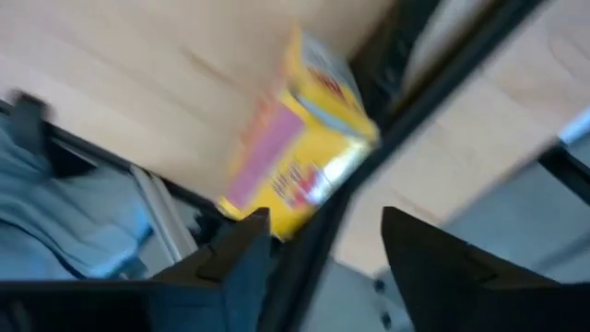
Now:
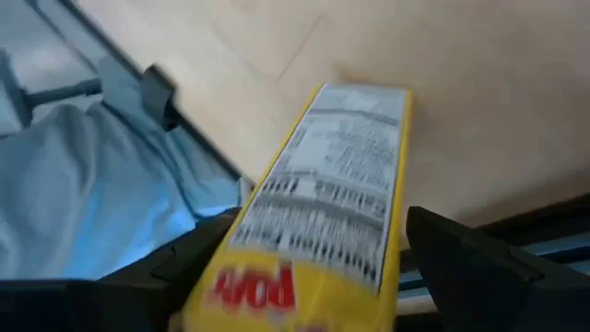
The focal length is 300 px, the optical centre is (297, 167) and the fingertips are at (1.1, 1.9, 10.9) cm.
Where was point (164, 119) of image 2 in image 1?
[39, 141]
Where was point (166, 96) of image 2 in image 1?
[34, 114]
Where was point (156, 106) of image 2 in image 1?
[28, 135]
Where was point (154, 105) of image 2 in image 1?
[25, 135]
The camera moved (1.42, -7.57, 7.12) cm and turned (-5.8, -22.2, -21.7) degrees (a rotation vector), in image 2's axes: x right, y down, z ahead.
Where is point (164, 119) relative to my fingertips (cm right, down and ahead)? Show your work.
Match in image 1: (39, 141)
Lens distortion: small
Without the rotation = (39, 141) rotated by (5.8, 22.2, 21.7) degrees = (217, 60)
Shift in y = 60 - 119 = -59 px
Pixels from centre = 60 - 167 = -107 px
Depth = (focal length * move down - pixels from centre * move ahead) / shift = (300 * (-7.57) - (-107) * 7.12) / (-59) = (-2271 - (-761.84)) / (-59) = -1509.16 / (-59) = 25.6 cm
Right of the camera = (x - centre x) * depth / focal length = (164 - 297) * 25.6 / 300 = -11.3 cm
Down from the camera = (y - centre y) * depth / focal length = (119 - 167) * 25.6 / 300 = -4.1 cm
Offset = (right, down, depth) - fingertips = (-11.3, -4.1, 25.6) - (1.1, 1.9, 10.9) = (-12.4, -6.0, 14.7) cm
Would closing now pinch that exact spot? no
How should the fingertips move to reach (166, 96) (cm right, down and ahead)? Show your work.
Match in image 1: (34, 114)
Lens distortion: small
Without the rotation = (34, 114) rotated by (5.8, 22.2, 21.7) degrees = (221, 37)
Shift in y = 37 - 96 = -59 px
Pixels from centre = 37 - 167 = -130 px
Depth = (focal length * move down - pixels from centre * move ahead) / shift = (300 * (-7.57) - (-130) * 7.12) / (-59) = (-2271 - (-925.6)) / (-59) = -1345.4 / (-59) = 22.8 cm
Right of the camera: about -10.0 cm
Down from the camera: about -5.5 cm
Offset = (right, down, depth) - fingertips = (-10.0, -5.5, 22.8) - (1.1, 1.9, 10.9) = (-11.1, -7.4, 11.9) cm
Would closing now pinch that exact spot? no
